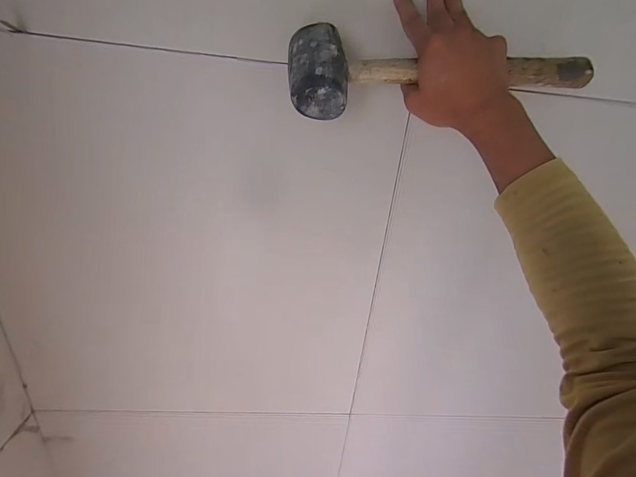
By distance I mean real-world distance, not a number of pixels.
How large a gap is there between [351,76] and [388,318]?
43.0 cm

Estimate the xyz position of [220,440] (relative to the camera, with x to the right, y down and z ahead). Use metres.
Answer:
(-0.308, 0.638, 0.997)

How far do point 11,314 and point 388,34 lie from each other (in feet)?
2.270

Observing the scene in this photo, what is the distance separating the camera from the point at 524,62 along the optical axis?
342 millimetres

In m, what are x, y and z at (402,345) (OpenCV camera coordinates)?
(0.159, 0.203, 0.594)

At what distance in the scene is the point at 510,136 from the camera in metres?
0.297

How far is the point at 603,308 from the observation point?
24.1 centimetres

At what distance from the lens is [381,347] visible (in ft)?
2.024

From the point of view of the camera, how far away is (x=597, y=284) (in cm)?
24.5

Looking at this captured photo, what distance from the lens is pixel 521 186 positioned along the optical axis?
28.2 cm

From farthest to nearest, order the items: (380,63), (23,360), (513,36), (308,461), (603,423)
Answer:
1. (308,461)
2. (23,360)
3. (513,36)
4. (380,63)
5. (603,423)

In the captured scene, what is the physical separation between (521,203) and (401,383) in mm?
456

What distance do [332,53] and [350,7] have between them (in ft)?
0.402

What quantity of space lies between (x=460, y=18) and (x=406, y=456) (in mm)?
777

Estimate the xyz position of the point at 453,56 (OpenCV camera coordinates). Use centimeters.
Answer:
(13.0, -17.5, 30.2)

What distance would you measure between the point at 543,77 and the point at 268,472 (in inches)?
48.07

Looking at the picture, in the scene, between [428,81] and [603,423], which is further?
[428,81]

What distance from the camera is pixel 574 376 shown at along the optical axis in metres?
0.256

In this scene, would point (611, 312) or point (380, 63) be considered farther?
point (380, 63)

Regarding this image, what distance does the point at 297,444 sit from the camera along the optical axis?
3.426ft

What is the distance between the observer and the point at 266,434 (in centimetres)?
104.8

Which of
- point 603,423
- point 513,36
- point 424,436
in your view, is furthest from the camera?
point 424,436

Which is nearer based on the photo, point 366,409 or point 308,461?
point 366,409
